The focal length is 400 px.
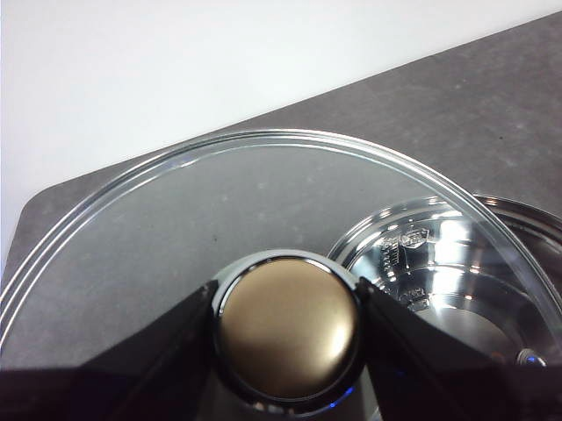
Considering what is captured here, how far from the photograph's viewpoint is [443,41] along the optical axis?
81.3 cm

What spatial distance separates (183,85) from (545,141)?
23.51 inches

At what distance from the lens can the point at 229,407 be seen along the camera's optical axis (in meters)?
0.10

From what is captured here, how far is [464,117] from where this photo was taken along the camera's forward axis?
26.72 inches

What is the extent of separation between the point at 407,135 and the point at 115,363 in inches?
26.03

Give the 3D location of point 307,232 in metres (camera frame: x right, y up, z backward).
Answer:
(0.029, -0.031, -0.567)

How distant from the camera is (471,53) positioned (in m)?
0.82

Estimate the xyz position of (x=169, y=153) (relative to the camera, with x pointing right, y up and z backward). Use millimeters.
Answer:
(-54, 26, -184)

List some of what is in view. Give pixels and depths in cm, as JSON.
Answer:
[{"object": "lid", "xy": [175, 228], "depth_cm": 63.6}]

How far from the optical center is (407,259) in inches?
15.12

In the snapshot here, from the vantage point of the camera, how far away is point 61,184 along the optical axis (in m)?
0.80

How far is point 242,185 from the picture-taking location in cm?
67.6

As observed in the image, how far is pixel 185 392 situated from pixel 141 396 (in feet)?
0.08

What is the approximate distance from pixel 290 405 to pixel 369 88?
792 mm

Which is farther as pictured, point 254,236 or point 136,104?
point 136,104

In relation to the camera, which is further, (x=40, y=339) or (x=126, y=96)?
(x=126, y=96)

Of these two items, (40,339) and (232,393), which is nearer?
(232,393)

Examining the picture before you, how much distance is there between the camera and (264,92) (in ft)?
2.52
